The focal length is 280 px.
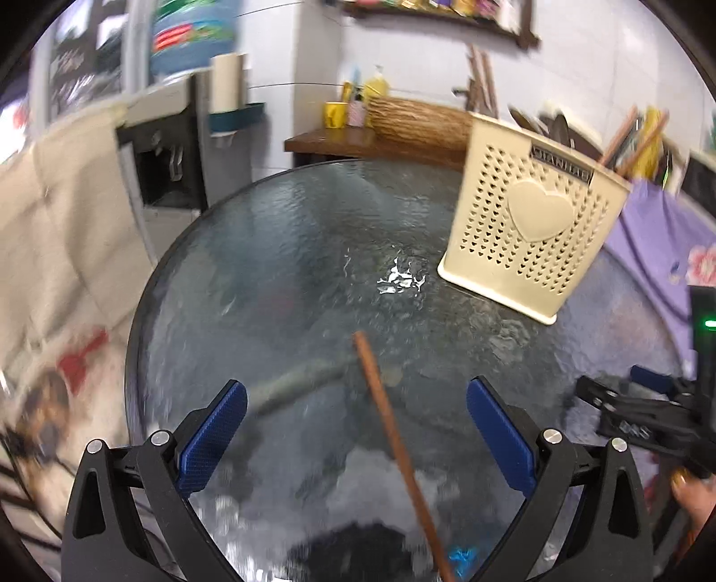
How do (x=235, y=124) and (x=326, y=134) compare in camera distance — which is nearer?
(x=235, y=124)

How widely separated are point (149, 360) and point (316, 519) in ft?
0.544

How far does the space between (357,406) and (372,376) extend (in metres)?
0.024

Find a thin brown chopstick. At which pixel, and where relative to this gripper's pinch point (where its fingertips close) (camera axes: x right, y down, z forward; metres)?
[393, 439], offset (0.022, 0.047, 0.017)

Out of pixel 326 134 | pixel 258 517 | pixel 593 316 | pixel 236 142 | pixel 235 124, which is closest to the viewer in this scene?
pixel 258 517

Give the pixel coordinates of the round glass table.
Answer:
[291,251]

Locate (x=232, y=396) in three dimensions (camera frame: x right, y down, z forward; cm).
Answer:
(-4.9, 3.7, 9.5)

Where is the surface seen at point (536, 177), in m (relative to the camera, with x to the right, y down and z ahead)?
(0.132, -0.091, 0.156)

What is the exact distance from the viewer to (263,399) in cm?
16.0

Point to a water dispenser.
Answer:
(179, 157)

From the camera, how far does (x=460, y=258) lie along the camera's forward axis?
0.238 metres

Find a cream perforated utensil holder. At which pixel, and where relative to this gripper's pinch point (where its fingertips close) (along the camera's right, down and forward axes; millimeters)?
[532, 228], offset (139, -92, 51)

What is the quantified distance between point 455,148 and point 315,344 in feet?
2.397

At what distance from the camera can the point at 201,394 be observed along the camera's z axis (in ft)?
0.508

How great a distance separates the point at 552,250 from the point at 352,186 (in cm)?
32.6

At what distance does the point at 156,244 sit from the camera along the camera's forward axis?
2.627 feet

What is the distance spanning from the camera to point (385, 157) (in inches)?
26.07

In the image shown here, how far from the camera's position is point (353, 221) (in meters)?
0.331

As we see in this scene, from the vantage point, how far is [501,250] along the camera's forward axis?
0.211m

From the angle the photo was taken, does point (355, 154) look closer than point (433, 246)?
No

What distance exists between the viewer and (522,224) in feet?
0.605
